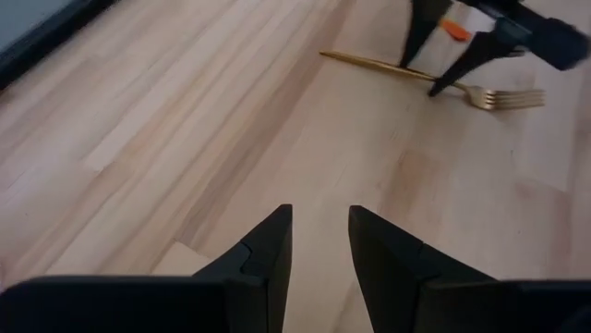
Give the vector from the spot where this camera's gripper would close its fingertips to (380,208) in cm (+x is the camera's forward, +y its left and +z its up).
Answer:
(13.5, -5.8, -1.3)

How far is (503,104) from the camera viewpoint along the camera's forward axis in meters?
0.292

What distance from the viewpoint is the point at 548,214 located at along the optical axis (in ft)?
0.796

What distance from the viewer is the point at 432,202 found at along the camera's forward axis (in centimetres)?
24.8

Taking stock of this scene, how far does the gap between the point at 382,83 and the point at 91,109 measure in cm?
29.3

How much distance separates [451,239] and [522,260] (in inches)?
2.11

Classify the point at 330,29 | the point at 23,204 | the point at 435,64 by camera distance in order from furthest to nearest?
the point at 330,29, the point at 435,64, the point at 23,204

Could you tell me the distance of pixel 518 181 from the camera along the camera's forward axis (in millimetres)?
256

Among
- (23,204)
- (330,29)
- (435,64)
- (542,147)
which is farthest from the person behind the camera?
(330,29)

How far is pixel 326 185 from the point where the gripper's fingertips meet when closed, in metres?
0.146

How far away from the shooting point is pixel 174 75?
313mm

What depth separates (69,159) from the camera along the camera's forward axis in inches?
10.51

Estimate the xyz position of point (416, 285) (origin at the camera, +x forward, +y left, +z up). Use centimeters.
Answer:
(6.0, -2.4, -2.3)

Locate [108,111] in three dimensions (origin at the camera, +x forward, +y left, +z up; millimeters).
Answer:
(292, 186, 57)

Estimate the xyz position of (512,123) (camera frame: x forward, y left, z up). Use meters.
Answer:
(0.284, -0.207, 0.044)

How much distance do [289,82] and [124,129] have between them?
167mm

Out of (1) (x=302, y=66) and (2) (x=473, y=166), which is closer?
(2) (x=473, y=166)

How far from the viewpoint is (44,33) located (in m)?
0.320

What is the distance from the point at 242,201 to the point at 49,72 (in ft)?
0.864

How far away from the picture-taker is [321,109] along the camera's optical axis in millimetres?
292

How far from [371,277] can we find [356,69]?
272 millimetres

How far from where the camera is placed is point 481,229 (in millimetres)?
237

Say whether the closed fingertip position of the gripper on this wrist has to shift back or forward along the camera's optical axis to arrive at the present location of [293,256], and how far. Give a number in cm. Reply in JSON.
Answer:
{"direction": "forward", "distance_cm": 11.8}

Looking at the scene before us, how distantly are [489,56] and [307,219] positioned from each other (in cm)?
19.7

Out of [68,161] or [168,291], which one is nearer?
[168,291]

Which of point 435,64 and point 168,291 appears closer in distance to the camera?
point 168,291

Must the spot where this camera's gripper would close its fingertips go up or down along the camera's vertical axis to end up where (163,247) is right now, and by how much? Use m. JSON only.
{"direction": "down", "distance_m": 0.041}
